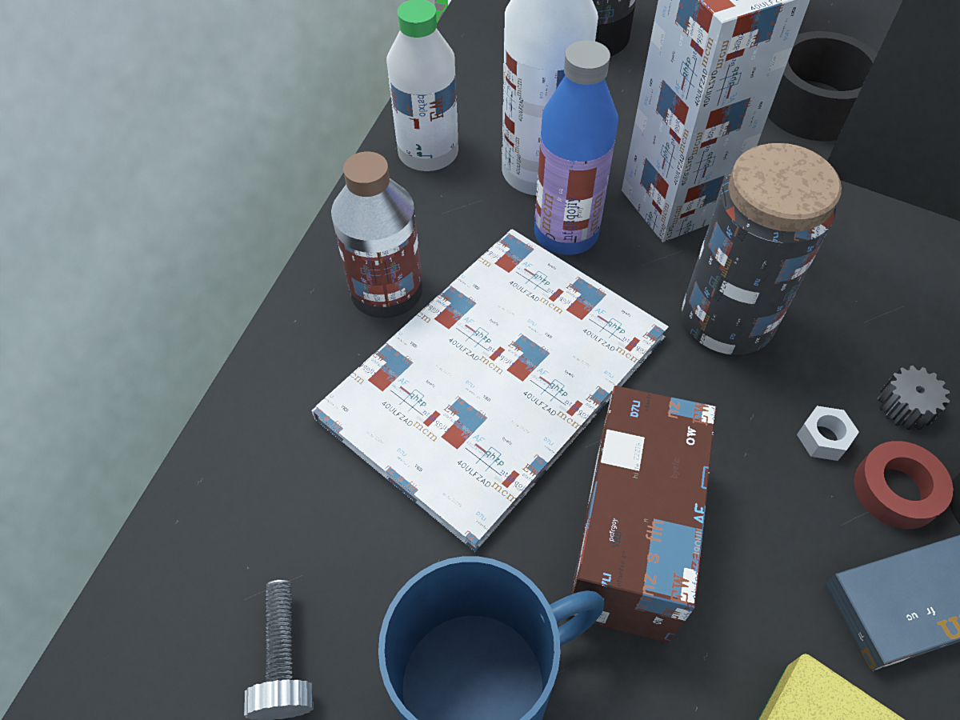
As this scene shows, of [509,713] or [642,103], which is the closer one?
[509,713]

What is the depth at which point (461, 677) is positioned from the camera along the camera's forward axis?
0.48 m

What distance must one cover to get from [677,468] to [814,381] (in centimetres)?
18.8

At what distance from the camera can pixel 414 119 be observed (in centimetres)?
67.8

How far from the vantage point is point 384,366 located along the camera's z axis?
23.43 inches

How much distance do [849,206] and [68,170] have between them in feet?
2.15

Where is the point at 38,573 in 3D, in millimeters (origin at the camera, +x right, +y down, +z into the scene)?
(-412, 199, 749)

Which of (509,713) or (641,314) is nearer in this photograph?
(509,713)

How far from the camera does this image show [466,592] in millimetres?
464

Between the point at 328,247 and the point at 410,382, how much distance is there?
16.2 cm

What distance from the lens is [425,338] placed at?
0.61 meters

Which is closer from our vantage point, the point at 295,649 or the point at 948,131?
the point at 295,649

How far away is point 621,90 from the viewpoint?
30.90 inches

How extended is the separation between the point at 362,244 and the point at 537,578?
0.26m

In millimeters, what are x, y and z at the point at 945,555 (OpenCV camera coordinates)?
(294, 123, 507)

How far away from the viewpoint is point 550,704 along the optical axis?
18.91 inches

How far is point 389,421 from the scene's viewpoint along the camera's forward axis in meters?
0.57
